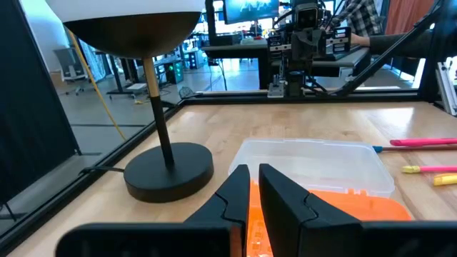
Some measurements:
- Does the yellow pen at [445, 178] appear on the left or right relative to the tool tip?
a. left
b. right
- b.
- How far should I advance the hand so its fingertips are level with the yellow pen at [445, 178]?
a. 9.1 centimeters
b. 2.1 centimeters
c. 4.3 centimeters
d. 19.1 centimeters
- d.
